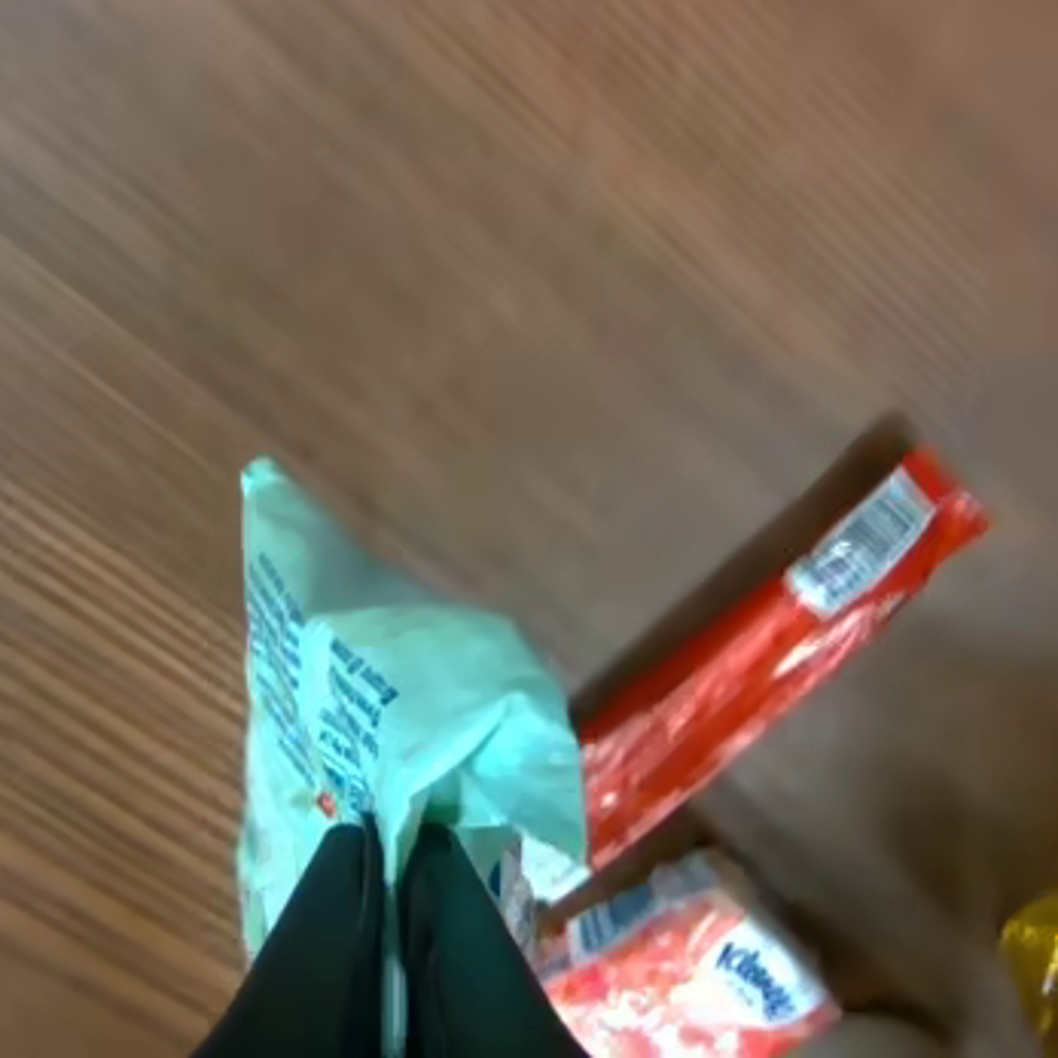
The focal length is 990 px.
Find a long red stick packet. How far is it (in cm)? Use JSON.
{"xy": [718, 690], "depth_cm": 22.6}
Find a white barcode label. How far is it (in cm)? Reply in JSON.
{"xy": [879, 529], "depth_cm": 21.8}
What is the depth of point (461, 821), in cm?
8.9
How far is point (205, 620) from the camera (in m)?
0.240
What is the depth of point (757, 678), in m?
0.225
